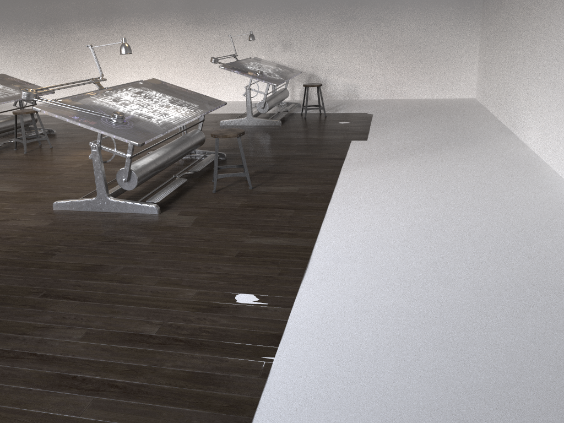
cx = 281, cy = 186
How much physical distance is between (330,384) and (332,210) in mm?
1998

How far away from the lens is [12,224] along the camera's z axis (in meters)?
3.90

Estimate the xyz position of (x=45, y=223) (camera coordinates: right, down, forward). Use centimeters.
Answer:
(-188, 30, 388)

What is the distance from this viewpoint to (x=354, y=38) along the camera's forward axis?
928cm

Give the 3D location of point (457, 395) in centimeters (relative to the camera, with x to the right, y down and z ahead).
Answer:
(69, 82, 192)

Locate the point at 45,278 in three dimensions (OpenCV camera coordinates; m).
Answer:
(-1.45, 0.57, 2.99)

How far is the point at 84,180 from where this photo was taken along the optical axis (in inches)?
196

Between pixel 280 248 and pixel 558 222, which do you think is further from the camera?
pixel 558 222

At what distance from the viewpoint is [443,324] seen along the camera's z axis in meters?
2.37

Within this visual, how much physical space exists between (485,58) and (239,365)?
7703 mm

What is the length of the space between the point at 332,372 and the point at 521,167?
361 centimetres

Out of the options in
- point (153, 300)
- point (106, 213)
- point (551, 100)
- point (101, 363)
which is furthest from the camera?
point (551, 100)

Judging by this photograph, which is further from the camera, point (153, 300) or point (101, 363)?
point (153, 300)

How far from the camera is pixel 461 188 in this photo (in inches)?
169

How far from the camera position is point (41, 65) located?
10.9m

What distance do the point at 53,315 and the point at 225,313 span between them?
919 mm

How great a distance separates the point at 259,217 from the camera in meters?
3.81

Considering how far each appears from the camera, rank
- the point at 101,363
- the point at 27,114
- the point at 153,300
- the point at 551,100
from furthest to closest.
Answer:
the point at 27,114 → the point at 551,100 → the point at 153,300 → the point at 101,363

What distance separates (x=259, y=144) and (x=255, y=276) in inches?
138

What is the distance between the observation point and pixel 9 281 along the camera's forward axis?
2973 millimetres

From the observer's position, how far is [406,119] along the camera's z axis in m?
7.45

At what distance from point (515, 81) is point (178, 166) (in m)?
4.34

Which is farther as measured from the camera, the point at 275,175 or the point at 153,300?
the point at 275,175
